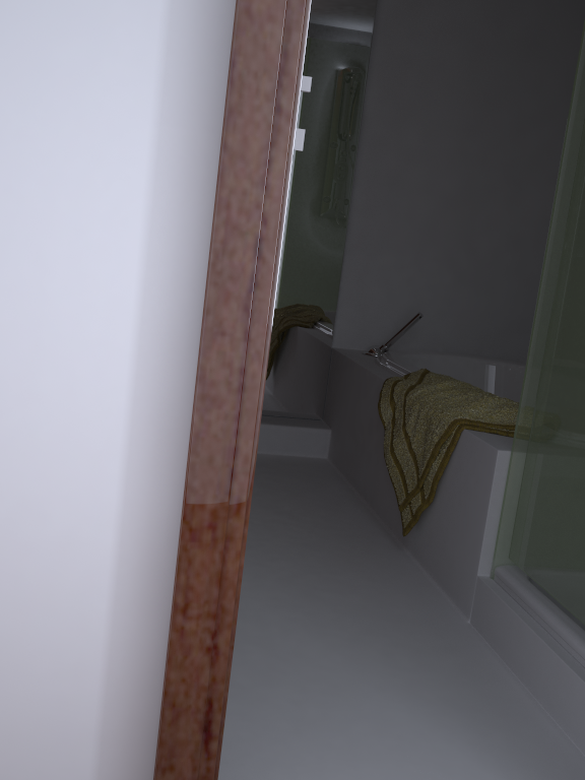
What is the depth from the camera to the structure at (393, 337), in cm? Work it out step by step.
Opposite edges: (368, 355), (422, 314)
True span across the line of sight ≈ 28.2 cm
Span in pixels = √((422 - 368)² + (355 - 314)²) = 68 px
Focal length ≈ 900 px
Depth = focal length × true span / span in pixels = 900 × 28.2 / 68 = 373.2 cm
